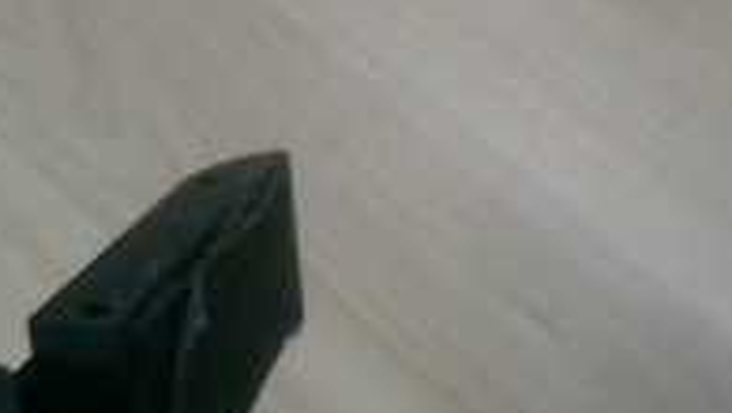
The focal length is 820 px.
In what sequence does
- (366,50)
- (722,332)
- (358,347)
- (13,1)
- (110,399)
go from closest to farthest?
1. (110,399)
2. (722,332)
3. (358,347)
4. (366,50)
5. (13,1)

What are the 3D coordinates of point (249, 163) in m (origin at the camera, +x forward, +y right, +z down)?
(0.098, -0.013, -0.005)

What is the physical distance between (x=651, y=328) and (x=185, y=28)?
13.1 centimetres

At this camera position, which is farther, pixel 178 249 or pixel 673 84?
pixel 673 84

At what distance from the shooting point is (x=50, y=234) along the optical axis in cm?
19.2

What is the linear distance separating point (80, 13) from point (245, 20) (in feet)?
0.15

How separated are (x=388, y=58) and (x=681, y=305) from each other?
85 mm

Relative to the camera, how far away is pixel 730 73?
0.16 meters

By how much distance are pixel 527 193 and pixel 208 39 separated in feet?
0.29

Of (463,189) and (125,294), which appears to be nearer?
(125,294)

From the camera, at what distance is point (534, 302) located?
152mm

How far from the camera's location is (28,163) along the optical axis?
0.20 meters

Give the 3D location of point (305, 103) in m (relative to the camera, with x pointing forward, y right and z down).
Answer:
(0.186, -0.012, -0.023)

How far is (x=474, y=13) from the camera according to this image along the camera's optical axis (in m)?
0.18

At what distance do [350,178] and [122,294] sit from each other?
0.10 m

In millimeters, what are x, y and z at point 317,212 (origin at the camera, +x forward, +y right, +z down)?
(174, -9, 1)

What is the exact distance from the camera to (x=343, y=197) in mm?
173

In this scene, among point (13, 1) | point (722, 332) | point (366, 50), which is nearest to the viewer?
point (722, 332)

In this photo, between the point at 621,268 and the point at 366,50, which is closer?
the point at 621,268

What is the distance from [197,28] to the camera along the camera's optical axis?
0.21 meters

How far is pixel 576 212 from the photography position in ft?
0.51

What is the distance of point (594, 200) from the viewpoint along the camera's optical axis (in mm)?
156

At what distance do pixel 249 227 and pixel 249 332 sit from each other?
11 millimetres
